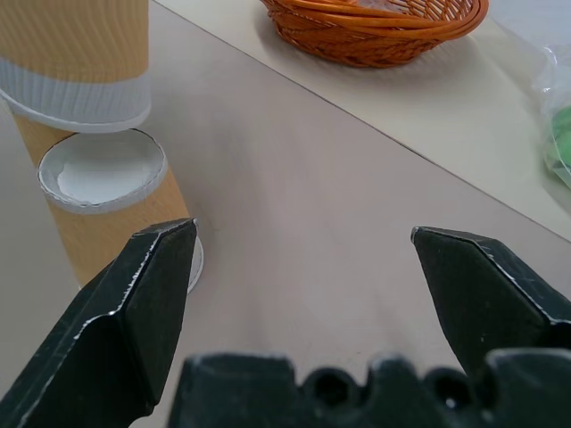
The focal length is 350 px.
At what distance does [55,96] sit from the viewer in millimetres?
134

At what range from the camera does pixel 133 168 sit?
15.9 cm

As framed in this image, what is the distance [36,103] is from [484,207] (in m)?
0.29

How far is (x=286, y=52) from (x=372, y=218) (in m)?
0.25

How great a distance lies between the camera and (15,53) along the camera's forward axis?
0.409 feet

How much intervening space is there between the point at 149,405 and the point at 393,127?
320mm

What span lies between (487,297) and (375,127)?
0.28 meters

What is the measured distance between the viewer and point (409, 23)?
0.32 metres

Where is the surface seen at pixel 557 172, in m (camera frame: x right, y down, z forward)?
(0.221, -0.033, 0.276)

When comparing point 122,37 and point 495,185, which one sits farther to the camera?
point 495,185

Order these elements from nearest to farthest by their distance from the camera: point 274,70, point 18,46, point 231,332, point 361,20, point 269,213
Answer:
point 18,46 < point 231,332 < point 269,213 < point 361,20 < point 274,70

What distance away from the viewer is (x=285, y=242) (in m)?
0.23

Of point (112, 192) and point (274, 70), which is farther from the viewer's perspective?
point (274, 70)

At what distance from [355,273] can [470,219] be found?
0.353ft

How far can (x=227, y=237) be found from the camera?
9.16 inches

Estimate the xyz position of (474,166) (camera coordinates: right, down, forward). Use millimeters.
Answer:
(169, -41, 303)

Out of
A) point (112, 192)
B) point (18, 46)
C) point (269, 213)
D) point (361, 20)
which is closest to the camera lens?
point (18, 46)

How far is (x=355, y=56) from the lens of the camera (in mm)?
370

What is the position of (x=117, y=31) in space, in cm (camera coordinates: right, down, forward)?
(-6.1, -6.8, 13.0)

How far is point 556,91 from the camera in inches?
13.30

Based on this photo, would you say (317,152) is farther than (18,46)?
Yes

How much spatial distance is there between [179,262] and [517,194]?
296mm

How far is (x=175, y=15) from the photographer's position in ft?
1.49
